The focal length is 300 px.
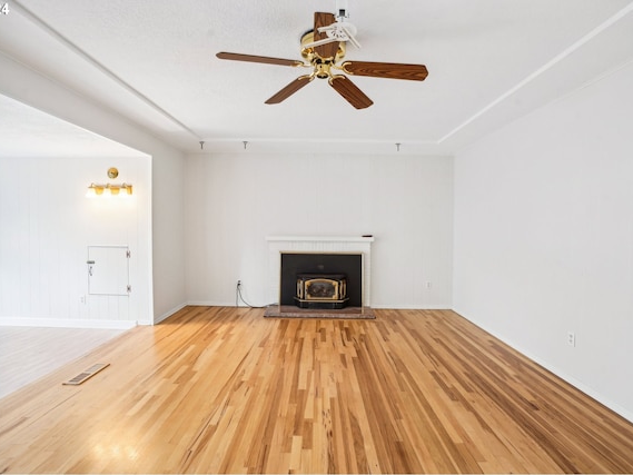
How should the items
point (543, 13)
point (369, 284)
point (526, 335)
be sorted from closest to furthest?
point (543, 13) < point (526, 335) < point (369, 284)

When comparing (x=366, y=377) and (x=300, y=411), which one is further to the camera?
(x=366, y=377)

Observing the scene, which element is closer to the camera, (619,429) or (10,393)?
(619,429)

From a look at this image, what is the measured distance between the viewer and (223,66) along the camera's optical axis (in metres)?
2.36

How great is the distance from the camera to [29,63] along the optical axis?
2306mm

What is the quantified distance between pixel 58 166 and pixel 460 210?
6118mm

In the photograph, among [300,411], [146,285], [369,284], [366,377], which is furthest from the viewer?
[369,284]

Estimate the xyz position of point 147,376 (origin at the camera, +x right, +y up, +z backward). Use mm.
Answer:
(-1546, -1273, -2742)

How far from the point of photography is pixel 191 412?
2.22 m

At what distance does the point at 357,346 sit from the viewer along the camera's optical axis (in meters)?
3.51

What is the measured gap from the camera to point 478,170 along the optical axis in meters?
4.32

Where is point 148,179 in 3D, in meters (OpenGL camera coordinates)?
(-2.34, 0.81, -4.18)

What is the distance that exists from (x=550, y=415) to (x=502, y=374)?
0.63m

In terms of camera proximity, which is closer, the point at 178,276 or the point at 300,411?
the point at 300,411

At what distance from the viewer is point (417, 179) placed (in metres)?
5.13

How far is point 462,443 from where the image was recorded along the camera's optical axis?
1.93m

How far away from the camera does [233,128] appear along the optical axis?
3903mm

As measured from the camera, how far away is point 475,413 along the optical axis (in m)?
2.25

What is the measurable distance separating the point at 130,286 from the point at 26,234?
1.75 m

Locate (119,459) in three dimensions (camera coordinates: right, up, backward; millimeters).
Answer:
(-1155, -1307, -1758)

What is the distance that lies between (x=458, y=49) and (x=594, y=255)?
2.02 m

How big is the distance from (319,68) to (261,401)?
244cm

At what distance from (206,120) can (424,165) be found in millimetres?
3516
